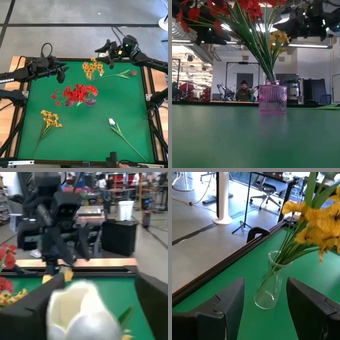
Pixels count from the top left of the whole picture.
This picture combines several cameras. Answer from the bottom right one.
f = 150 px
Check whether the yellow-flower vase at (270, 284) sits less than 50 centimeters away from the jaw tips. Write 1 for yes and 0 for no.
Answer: 1
